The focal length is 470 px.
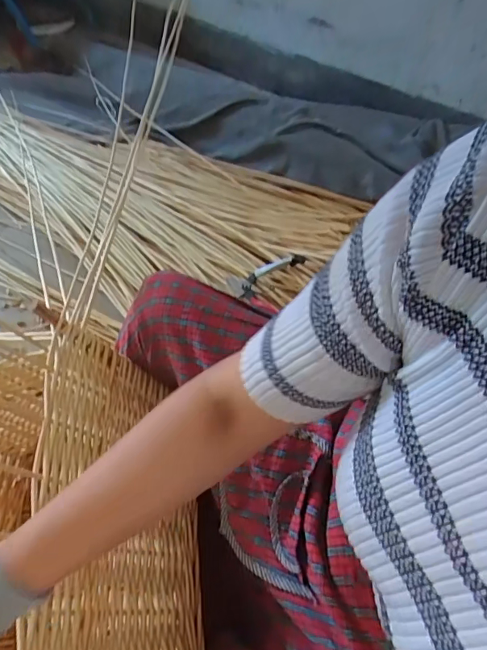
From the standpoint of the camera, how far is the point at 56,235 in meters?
1.20

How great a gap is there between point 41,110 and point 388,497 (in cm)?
156.7

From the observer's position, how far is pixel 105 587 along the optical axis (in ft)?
1.65

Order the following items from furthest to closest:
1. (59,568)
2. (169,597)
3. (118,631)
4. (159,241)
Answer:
(159,241) → (169,597) → (118,631) → (59,568)

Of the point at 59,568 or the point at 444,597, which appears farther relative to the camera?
the point at 59,568

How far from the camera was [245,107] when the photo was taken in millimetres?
1392

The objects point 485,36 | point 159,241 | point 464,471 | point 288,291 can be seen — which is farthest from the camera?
point 485,36

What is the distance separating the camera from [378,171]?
51.05 inches

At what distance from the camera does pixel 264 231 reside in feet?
3.55

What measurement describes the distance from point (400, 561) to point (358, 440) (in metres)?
0.07

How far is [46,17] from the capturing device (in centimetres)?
196.9

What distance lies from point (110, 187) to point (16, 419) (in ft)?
2.17

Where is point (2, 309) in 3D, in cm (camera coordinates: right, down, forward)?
(-58.3, -3.8, 113.1)

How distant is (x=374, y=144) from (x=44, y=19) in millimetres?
1567

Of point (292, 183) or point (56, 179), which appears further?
point (292, 183)

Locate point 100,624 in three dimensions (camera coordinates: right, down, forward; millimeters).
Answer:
(-148, 310, 482)

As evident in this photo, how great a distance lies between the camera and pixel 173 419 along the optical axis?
379mm

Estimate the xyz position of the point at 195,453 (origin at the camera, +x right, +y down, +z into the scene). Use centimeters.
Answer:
(-3.8, 10.3, 37.2)

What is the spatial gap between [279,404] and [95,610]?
329 mm

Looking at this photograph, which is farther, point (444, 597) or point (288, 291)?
point (288, 291)

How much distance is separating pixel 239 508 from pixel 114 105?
4.691 ft

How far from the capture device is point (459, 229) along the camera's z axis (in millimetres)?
228

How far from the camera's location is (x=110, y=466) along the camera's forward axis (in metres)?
0.37
